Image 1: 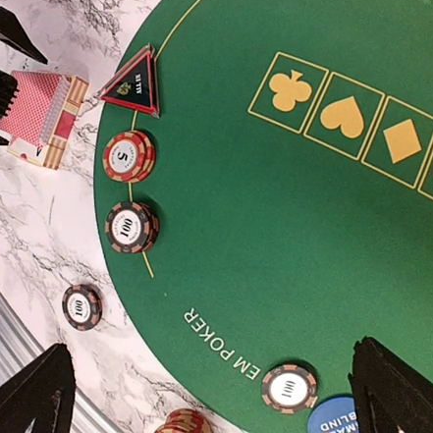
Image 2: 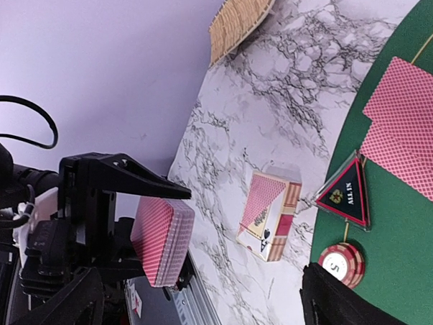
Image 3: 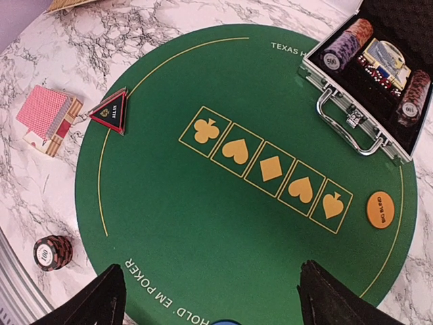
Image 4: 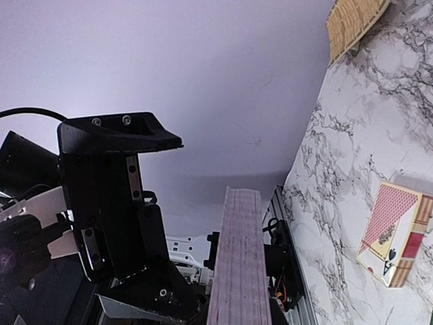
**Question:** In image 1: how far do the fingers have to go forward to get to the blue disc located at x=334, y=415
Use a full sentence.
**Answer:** The blue disc located at x=334, y=415 lies ahead of the gripper tips, along the gripper axis, by 1.8 inches.

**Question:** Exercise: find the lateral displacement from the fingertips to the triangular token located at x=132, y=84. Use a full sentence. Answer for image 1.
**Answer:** The side-to-side move that centers the gripper on the triangular token located at x=132, y=84 is 2.7 inches to the left.

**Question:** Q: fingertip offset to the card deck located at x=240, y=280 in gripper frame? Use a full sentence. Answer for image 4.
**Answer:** The end effector reaches the card deck located at x=240, y=280 with its fingertips after moving 0.0 inches to the left, 1.2 inches up and 0.4 inches back.

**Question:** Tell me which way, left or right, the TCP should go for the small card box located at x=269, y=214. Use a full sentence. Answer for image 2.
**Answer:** To bring the tool in line with the small card box located at x=269, y=214, nudge it right.

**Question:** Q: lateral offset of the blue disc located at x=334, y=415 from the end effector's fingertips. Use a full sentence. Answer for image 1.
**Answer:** The horizontal offset in the image from the tool tip to the blue disc located at x=334, y=415 is 3.4 inches to the right.

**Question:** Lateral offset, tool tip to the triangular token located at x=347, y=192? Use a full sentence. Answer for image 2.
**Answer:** In the left-right direction, the triangular token located at x=347, y=192 is displaced from the claw by 5.0 inches to the right.

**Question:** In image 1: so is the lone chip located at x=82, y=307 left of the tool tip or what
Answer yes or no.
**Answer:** yes

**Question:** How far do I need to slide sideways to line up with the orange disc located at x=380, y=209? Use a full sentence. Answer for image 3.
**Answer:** The side offset from the fingertips to the orange disc located at x=380, y=209 works out to 8.7 inches to the right.

